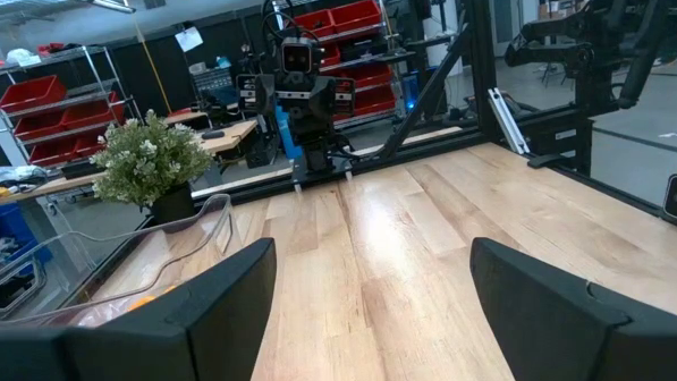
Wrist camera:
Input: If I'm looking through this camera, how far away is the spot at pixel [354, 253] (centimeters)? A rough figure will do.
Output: About 48 cm
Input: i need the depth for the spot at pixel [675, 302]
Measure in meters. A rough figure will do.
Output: About 0.29 m
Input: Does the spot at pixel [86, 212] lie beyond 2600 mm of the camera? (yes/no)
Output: Yes
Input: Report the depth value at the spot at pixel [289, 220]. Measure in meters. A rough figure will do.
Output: About 0.63 m
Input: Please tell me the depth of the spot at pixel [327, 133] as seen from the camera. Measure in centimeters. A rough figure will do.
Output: About 73 cm
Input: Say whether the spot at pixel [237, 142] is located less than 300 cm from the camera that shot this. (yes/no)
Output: Yes
